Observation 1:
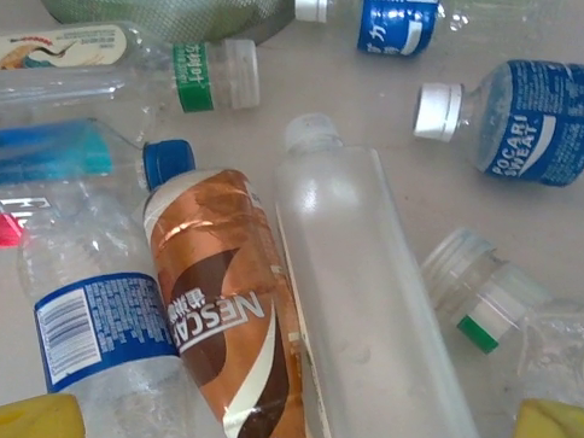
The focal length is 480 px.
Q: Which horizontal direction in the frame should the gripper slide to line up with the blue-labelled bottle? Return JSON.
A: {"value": "right"}
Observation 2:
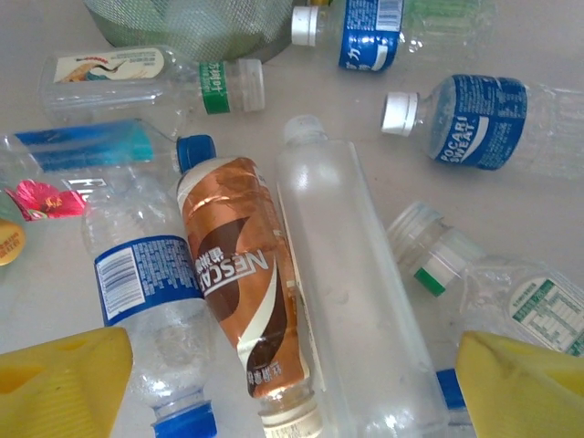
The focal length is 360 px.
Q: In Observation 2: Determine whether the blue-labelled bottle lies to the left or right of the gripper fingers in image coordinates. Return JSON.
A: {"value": "right"}
